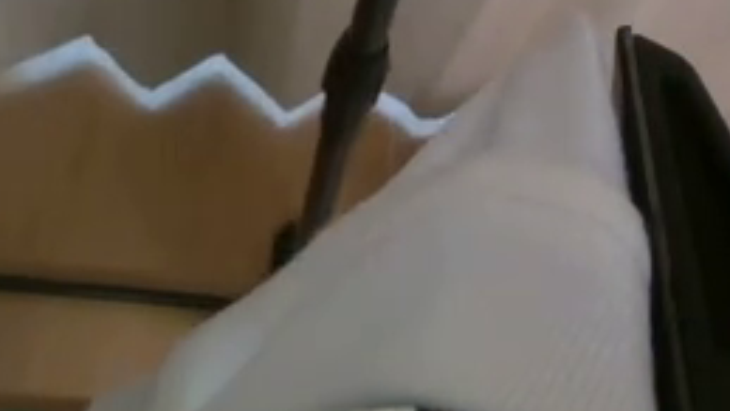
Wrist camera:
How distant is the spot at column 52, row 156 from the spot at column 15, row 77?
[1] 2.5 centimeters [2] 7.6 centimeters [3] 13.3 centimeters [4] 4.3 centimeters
3
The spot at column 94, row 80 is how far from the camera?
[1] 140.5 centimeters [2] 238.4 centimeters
1
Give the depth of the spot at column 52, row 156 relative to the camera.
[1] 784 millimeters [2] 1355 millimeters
2
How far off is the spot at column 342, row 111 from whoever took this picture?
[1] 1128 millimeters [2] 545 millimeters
2
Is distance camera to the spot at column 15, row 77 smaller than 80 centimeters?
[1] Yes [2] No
2
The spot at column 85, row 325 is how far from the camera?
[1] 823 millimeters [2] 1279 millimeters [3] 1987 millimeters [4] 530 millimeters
2
